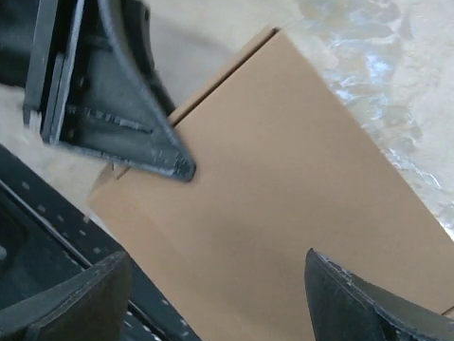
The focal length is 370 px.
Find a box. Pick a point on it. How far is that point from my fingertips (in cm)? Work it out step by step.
Where the fingertips would meet: at (215, 259), depth ≈ 14.9 cm
Box: at (292, 179), depth ≈ 22.6 cm
Ahead = object depth - fingertip depth = 22.6 - 14.9 = 7.7 cm
Right of the fingertips ≈ 4.6 cm
Down from the fingertips ≈ -3.9 cm
Total distance = √(ahead² + right² + down²) = √(7.7² + 4.6² + (-3.9)²) = 9.8 cm
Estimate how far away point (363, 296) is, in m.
0.095
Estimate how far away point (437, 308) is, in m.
0.225
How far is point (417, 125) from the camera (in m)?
0.270
